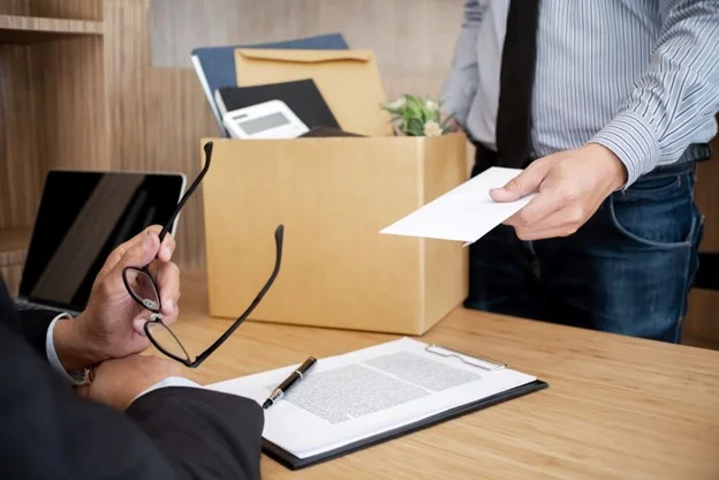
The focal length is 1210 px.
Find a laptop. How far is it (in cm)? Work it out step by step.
Location: (89, 230)
Opposite edges: (16, 299), (181, 173)
Size in the image = sqrt((181 - 16)**2 + (299 - 173)**2) = 208 px
Physical size ~ 30.0 cm
Depth = focal length * physical size / size in the image = 1210 * 30.0 / 208 = 174.5 cm
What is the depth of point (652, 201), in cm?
169.9
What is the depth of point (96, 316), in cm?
131.8
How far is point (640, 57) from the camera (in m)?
1.668
